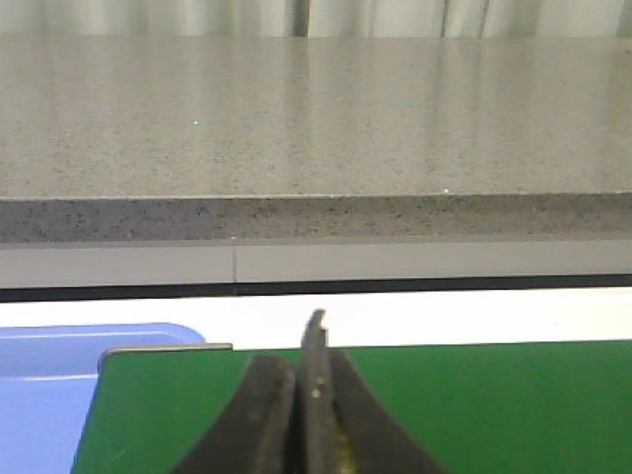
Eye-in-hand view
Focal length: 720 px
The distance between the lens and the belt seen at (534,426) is 379mm.
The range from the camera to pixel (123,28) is 1107mm.
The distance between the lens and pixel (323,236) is 591mm.
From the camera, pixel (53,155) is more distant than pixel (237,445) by 552mm.
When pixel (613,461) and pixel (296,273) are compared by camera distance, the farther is pixel (296,273).
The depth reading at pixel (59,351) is 498mm.
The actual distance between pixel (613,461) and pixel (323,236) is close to 291mm.
